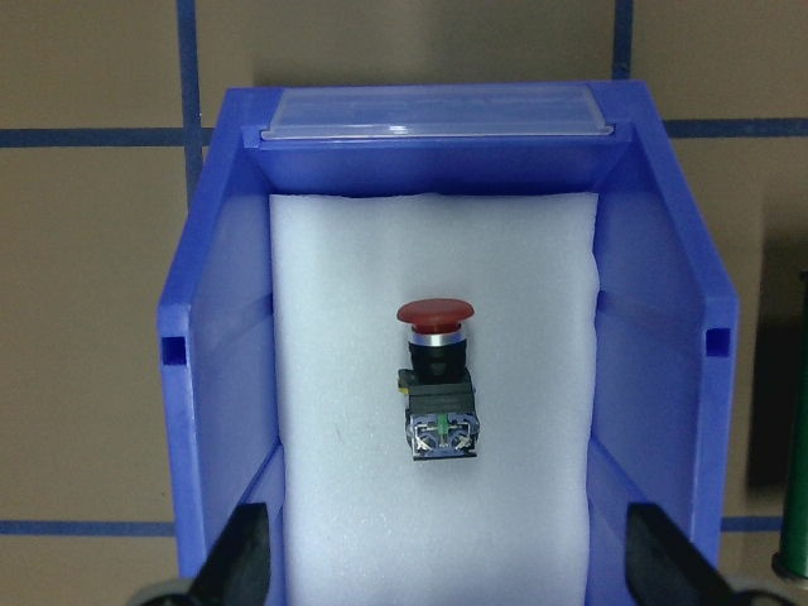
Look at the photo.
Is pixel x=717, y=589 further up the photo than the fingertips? no
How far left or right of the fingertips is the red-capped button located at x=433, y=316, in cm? 0.1 cm left
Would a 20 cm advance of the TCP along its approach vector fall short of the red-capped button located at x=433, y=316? no
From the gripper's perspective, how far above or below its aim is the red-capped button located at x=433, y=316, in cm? 3.9 cm up
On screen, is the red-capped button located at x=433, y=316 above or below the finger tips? above
